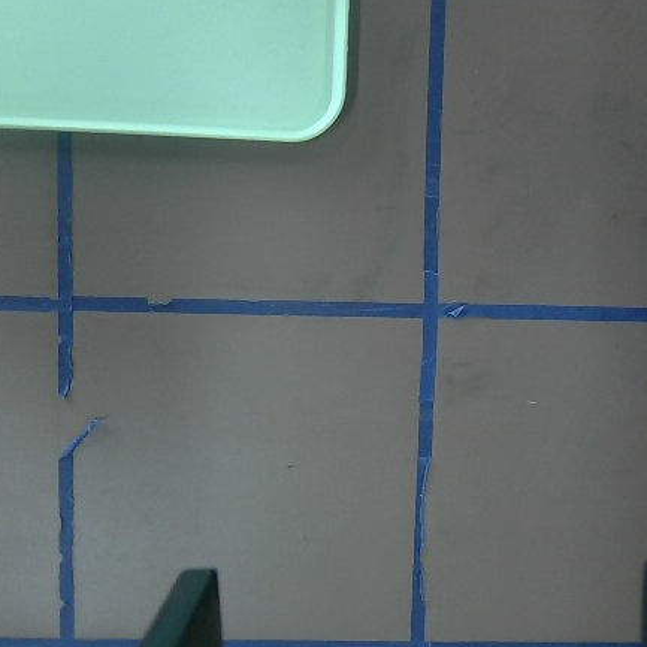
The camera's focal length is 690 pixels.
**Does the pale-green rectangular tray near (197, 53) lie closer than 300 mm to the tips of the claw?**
No

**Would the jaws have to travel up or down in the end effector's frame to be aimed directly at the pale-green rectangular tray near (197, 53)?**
Up

